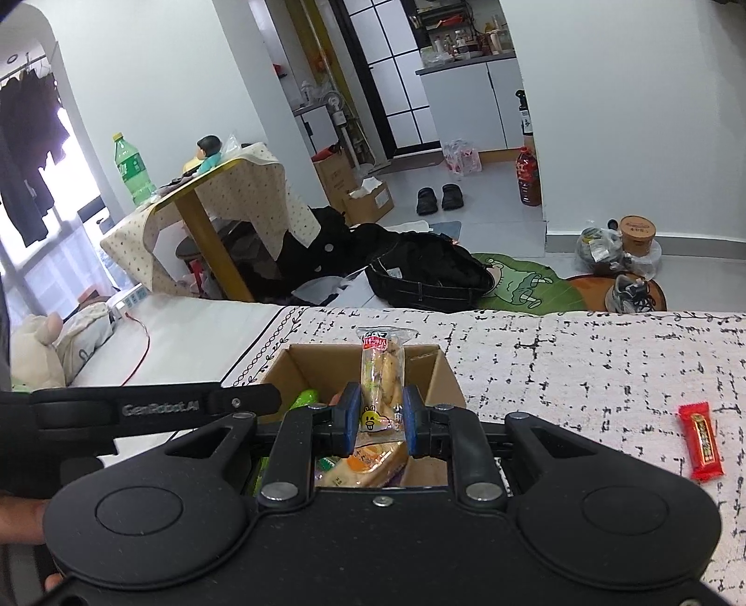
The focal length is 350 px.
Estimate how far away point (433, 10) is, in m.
1.96
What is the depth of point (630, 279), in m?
0.82
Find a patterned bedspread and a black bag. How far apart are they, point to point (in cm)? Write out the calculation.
Patterned bedspread: at (607, 377), depth ≈ 27.0 cm
Black bag: at (425, 272), depth ≈ 107.4 cm
Offset across the image ≈ 18.9 cm
Depth offset = 107.4 − 27.0 = 80.4 cm
Distance = √(offset across the image² + depth offset²) = √(18.9² + 80.4²) = 82.6 cm
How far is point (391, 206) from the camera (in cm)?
206.6
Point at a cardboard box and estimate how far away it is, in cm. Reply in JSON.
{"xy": [325, 369], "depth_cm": 32.2}
